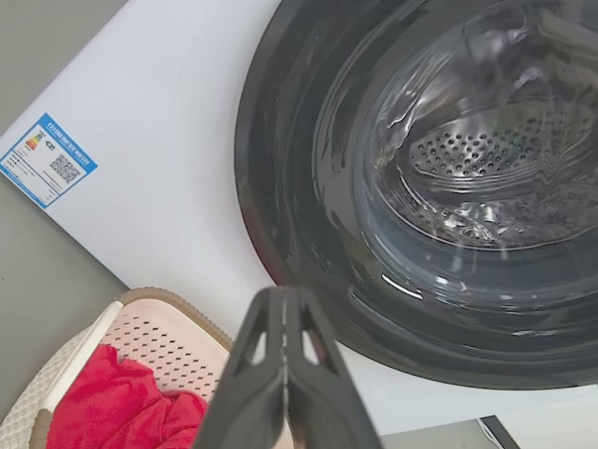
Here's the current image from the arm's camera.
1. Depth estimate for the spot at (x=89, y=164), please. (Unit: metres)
0.472 m
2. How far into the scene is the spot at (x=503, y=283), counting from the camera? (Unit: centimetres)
54.2 cm
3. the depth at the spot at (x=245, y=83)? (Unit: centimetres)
37.4 cm
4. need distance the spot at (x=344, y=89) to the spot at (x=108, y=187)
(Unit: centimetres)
25.2 cm
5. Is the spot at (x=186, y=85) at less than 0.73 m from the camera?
yep
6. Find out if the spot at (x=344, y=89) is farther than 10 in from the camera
yep
